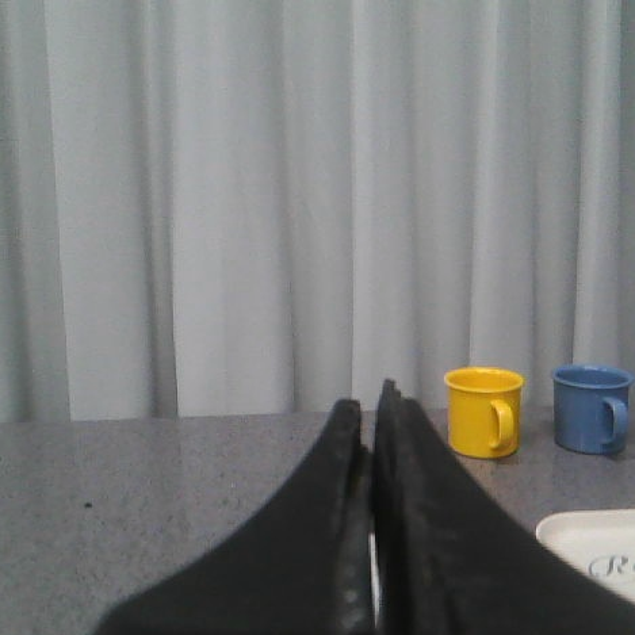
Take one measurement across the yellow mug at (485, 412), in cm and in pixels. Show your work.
True span ≈ 6.6 cm
Opposite edges: (448, 412), (520, 412)
Span in pixels = 520 − 448 = 72 px
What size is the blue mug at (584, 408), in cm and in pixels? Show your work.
True span ≈ 7.1 cm
Opposite edges: (554, 406), (627, 412)
Span in pixels = √((627 − 554)² + (412 − 406)²) = 73 px
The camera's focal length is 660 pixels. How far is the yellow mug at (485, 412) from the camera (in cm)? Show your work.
Depth = focal length × true span ÷ span in pixels = 660 × 6.6 ÷ 72 = 60.5 cm
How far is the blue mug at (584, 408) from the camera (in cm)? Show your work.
Depth = focal length × true span ÷ span in pixels = 660 × 7.1 ÷ 73 = 64.2 cm
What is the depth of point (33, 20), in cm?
70.5
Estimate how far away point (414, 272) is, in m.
0.76
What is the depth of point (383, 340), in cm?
75.3
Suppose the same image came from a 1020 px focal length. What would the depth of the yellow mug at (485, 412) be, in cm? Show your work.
Depth = focal length × true span ÷ span in pixels = 1020 × 6.6 ÷ 72 = 93.5 cm
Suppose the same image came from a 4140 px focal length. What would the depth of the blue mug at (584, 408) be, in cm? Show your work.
Depth = focal length × true span ÷ span in pixels = 4140 × 7.1 ÷ 73 = 402.7 cm
